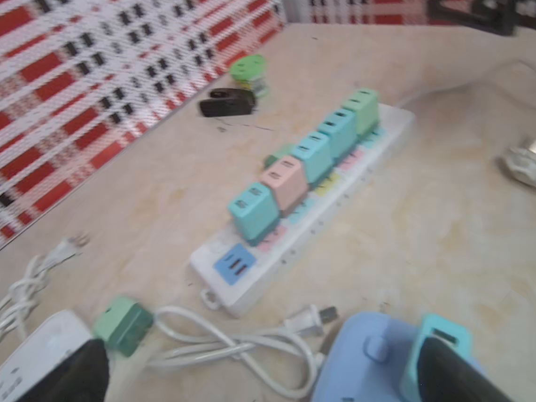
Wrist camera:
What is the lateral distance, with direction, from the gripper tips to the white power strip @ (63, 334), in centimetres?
left by 19.4 centimetres

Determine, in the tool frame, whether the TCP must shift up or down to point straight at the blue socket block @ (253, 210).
down

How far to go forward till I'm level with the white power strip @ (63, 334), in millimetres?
155 millimetres

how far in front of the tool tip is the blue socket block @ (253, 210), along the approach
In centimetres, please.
18.7 centimetres

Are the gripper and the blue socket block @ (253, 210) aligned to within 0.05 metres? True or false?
false

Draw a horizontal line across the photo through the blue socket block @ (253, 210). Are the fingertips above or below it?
below

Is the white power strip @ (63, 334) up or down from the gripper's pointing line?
down

